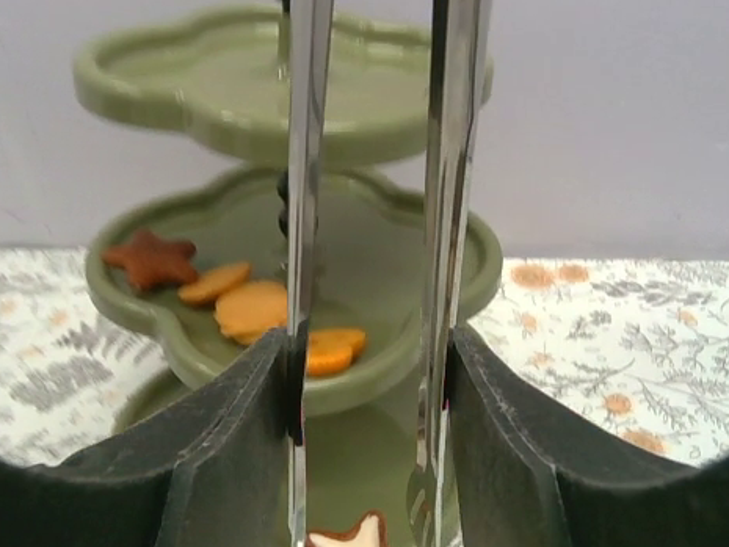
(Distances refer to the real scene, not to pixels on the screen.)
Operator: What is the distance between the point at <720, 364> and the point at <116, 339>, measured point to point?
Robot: about 49.7 centimeters
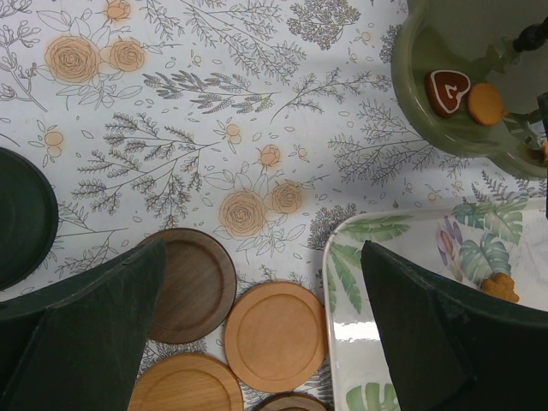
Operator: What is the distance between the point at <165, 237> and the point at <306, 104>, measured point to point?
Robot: about 16.9 centimeters
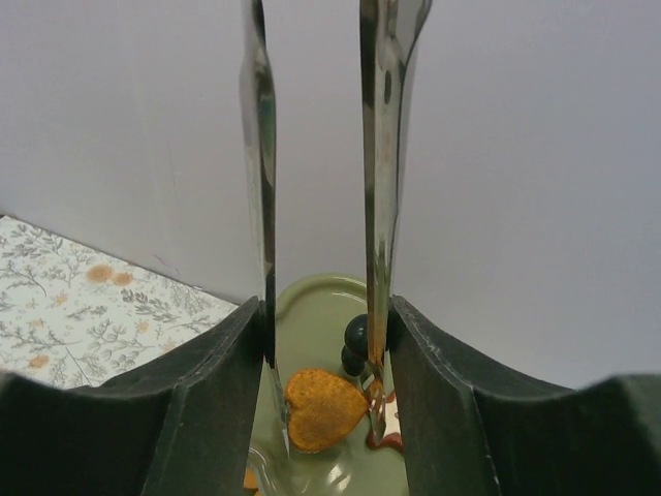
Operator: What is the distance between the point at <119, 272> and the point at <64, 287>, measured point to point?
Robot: about 8.0 centimeters
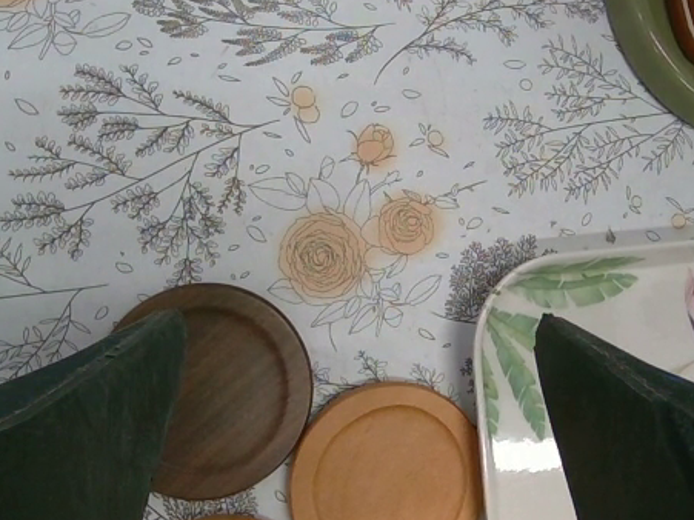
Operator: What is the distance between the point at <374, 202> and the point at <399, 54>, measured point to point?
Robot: about 7.1 centimeters
